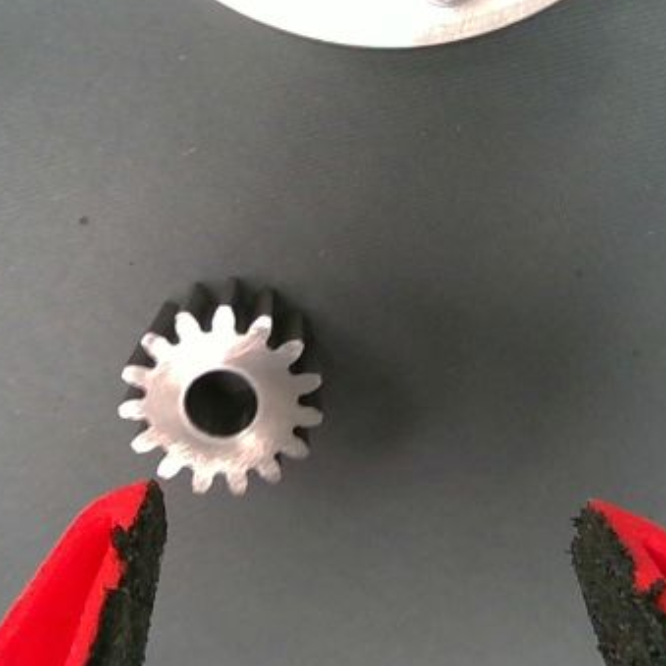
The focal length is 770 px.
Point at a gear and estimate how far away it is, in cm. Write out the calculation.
Location: (222, 386)
Endpoints: (132, 388), (317, 388)
Size in the image = 317 - 132 = 185 px
True size: about 3.9 cm
Distance = focal length * true size / size in the image = 770 * 3.9 / 185 = 16.2 cm
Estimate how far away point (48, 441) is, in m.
0.185
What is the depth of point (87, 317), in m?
0.175
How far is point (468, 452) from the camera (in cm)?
19.0
